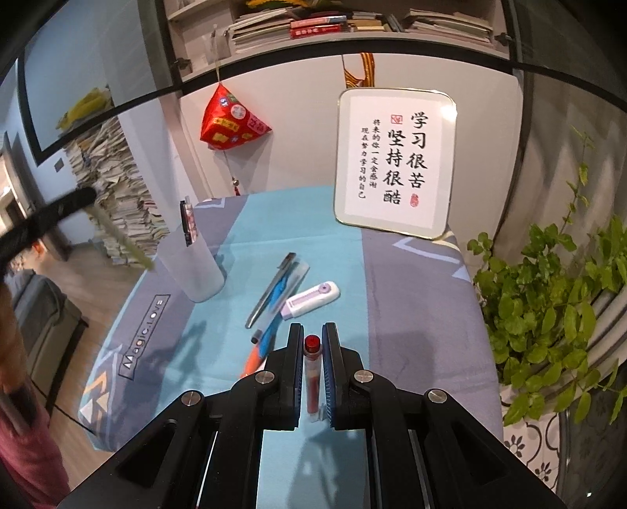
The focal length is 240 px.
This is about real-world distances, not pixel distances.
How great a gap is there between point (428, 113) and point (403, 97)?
0.05 meters

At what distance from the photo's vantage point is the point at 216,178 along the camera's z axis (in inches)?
30.18

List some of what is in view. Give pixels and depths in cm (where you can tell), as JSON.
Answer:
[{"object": "grey pen", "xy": [270, 289], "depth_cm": 32.0}, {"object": "red pen", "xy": [312, 376]}, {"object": "frosted cup", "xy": [192, 266], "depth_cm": 29.8}, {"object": "white correction tape", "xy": [313, 300], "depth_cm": 29.4}, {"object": "blue pen", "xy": [270, 332], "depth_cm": 26.6}]

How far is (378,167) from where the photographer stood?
35.1 centimetres

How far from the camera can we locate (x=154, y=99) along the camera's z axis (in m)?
0.49

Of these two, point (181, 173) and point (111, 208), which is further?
point (111, 208)

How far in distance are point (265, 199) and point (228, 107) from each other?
0.932 ft

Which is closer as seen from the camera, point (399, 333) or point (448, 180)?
point (399, 333)

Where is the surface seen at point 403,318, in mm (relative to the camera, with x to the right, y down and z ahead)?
(109, 60, 270)

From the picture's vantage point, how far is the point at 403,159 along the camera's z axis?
1.077ft

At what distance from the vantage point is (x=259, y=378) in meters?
0.08

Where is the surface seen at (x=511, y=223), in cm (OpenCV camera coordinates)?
(76.7, -17.1, 68.2)

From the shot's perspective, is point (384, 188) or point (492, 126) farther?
point (492, 126)

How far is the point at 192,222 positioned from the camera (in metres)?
0.31

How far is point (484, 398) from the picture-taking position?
0.18 metres

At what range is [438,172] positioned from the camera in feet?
1.01

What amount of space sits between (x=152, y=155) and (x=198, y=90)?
0.28 meters

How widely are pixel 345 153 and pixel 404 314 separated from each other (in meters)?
0.27
